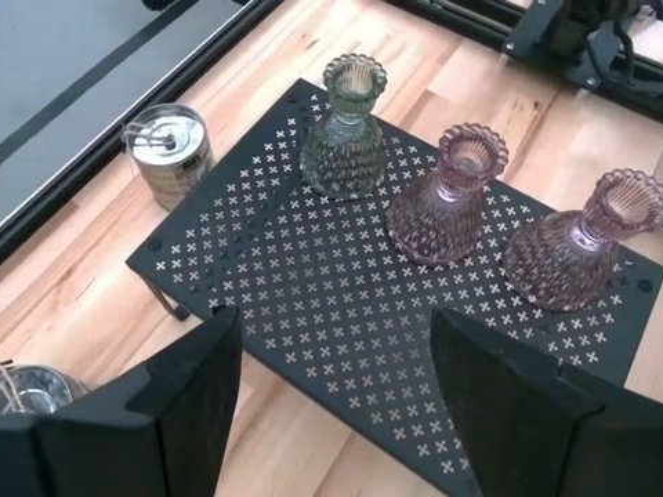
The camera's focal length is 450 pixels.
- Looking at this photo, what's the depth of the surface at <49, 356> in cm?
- The camera is 40.4cm from the surface at <49, 356>.
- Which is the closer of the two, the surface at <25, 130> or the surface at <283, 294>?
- I'd say the surface at <283, 294>.
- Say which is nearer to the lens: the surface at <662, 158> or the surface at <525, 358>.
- Pretty sure it's the surface at <525, 358>.
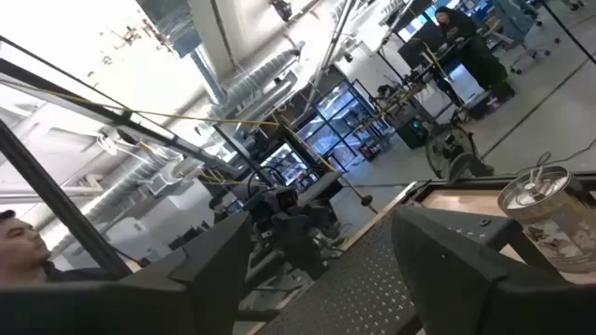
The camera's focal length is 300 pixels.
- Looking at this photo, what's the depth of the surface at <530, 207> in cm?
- The camera is 31.3cm from the surface at <530, 207>.
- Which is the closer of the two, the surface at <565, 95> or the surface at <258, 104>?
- I'd say the surface at <565, 95>.
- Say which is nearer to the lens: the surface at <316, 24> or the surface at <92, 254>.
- Pretty sure it's the surface at <92, 254>.
